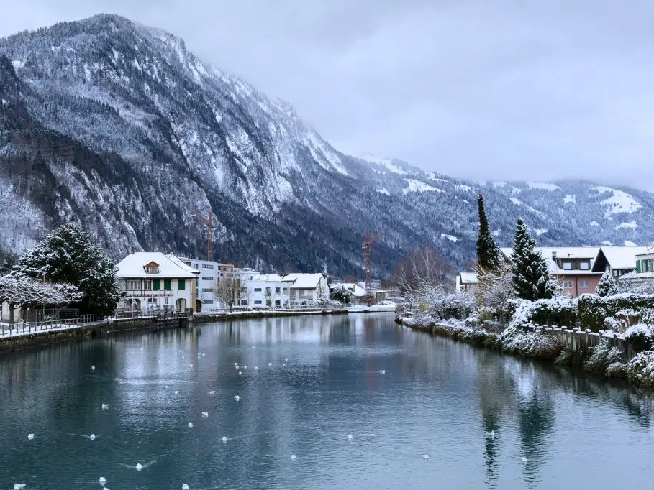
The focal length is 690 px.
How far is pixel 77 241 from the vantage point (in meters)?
74.0

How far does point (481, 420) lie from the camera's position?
24066 mm

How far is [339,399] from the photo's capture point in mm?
28824

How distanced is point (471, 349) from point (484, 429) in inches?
1118

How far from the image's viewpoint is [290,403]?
27.7 metres

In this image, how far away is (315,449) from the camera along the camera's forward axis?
795 inches

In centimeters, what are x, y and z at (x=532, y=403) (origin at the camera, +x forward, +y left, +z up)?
(2699, -807, -624)

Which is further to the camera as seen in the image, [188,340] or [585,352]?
[188,340]

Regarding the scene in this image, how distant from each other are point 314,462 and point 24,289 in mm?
47313

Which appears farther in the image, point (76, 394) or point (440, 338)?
point (440, 338)

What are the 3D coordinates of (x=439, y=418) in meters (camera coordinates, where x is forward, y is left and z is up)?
(24.46, -4.02, -6.18)

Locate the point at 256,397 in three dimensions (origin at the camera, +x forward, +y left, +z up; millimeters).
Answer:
(29187, 2968, -6446)

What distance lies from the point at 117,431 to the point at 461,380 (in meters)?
17.3

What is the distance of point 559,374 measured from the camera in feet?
115

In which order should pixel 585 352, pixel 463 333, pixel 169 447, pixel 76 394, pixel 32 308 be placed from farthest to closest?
pixel 32 308
pixel 463 333
pixel 585 352
pixel 76 394
pixel 169 447

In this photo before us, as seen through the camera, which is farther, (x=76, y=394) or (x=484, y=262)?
(x=484, y=262)

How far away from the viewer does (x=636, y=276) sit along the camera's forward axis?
217 feet

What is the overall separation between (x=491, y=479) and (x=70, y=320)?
197 feet

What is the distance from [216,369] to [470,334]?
25133mm

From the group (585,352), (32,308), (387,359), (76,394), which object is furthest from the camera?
(32,308)

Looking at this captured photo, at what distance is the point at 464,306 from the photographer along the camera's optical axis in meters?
68.1

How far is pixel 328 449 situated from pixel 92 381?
61.1ft

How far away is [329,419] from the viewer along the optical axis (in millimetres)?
24333
